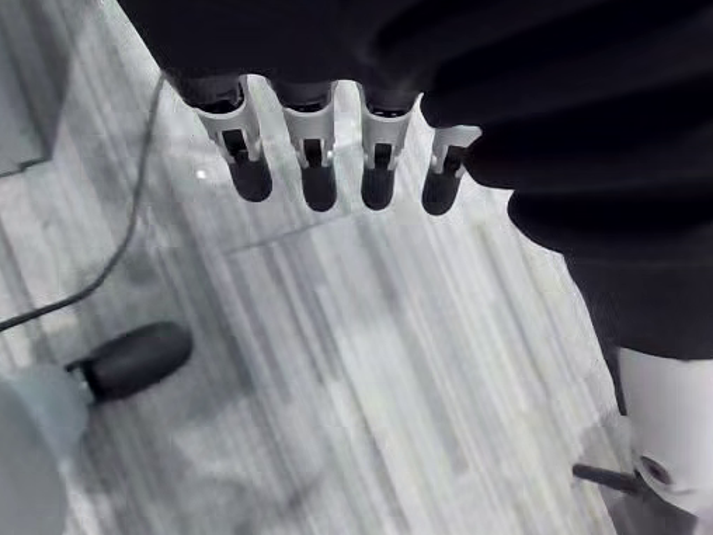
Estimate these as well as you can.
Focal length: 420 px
**Question:** Estimate the camera's range to the surface at (268,466). No need to be exact. Say it as you would aloud.
**Answer:** Six hundred one millimetres

**Question:** How much further from the camera does the surface at (200,382) appear to be than the surface at (628,263)? No need to be exact. Say it as you would aloud.
**Answer:** Five hundred twenty-three millimetres

**Question:** Range to the surface at (141,32)? No need to be exact. Say it as you would aloud.
**Answer:** Eighty-five millimetres

**Question:** please estimate depth for the surface at (423,417)
No need to be exact. Say it as you would aloud.
**Answer:** Seven hundred four millimetres

**Question:** How far off is the surface at (491,172) from whoever took this picture? No need to be exact. Say it as you would aloud.
**Answer:** Seventy-six millimetres

